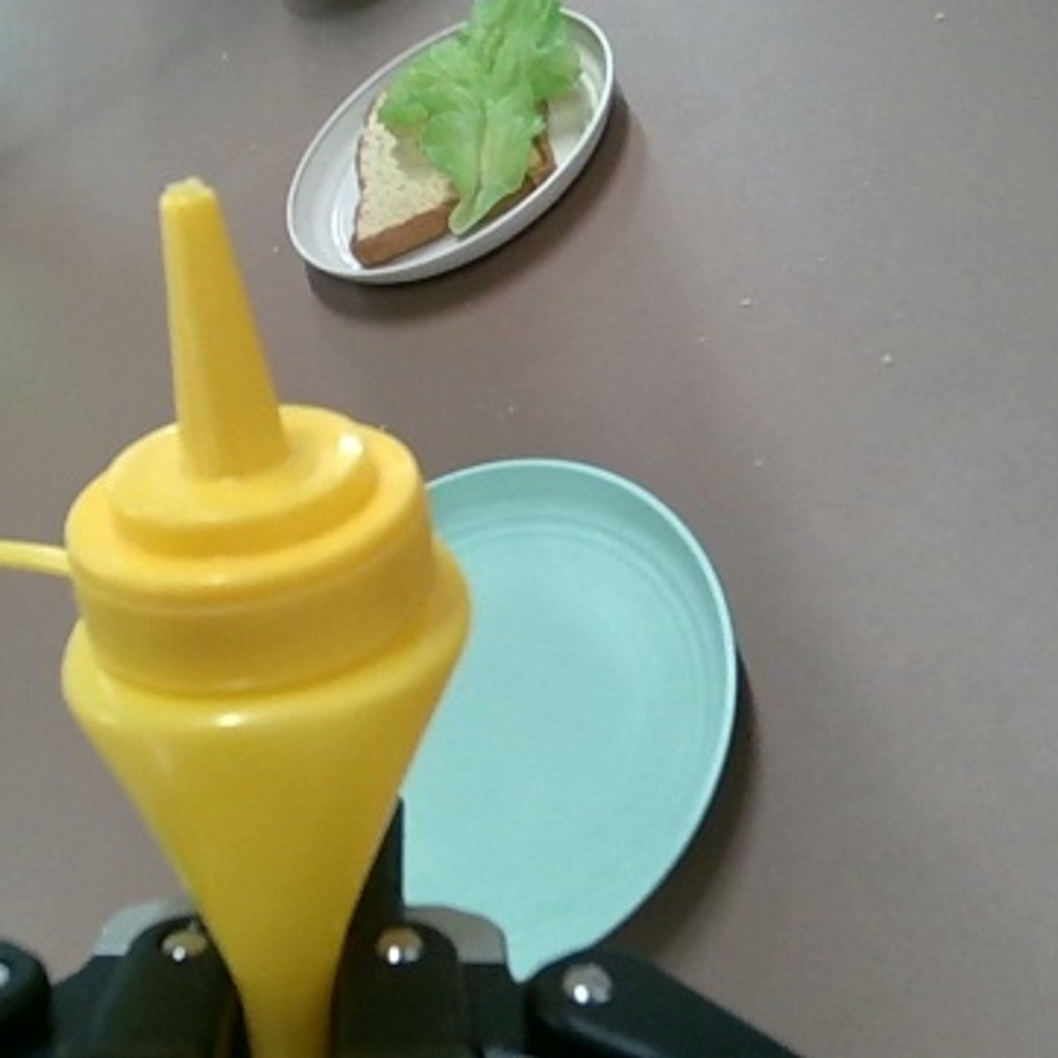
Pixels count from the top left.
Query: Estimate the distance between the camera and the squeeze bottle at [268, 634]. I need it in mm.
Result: 105
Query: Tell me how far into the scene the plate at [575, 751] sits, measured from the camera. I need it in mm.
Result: 387
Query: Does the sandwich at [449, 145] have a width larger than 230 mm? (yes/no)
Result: no
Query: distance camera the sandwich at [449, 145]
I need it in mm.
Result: 581
